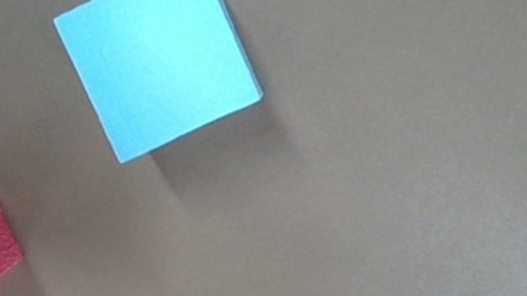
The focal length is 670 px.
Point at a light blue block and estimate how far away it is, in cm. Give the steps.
Position in the image: (153, 47)
Endpoints: (85, 89), (229, 22)
Span in pixels = sqrt((229 - 85)**2 + (89 - 22)**2) = 159 px
Real span ~ 5.9 cm
Depth = focal length * real span / span in pixels = 670 * 5.9 / 159 = 24.9 cm
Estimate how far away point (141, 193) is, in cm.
32.4
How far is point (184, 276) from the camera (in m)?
0.331
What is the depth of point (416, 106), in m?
0.300
